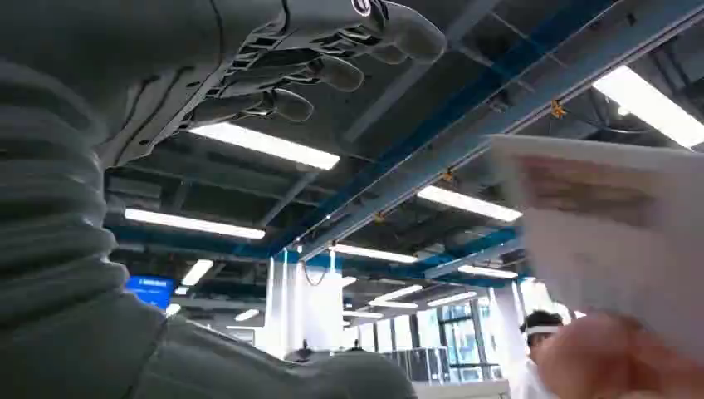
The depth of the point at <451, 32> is 192.5 cm.
